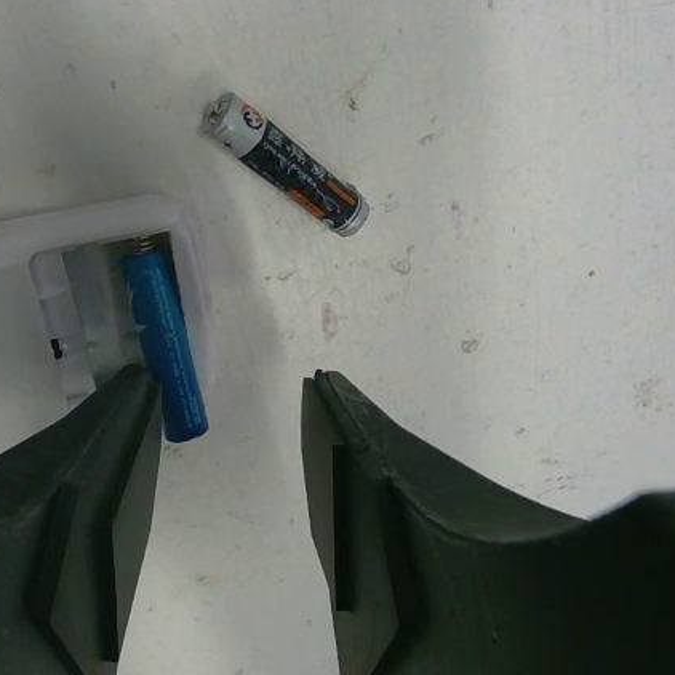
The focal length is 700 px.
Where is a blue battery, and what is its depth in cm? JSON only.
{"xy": [155, 306], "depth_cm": 14.4}
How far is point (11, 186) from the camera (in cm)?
14.3
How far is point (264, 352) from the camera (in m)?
0.179
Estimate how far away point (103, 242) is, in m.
0.141
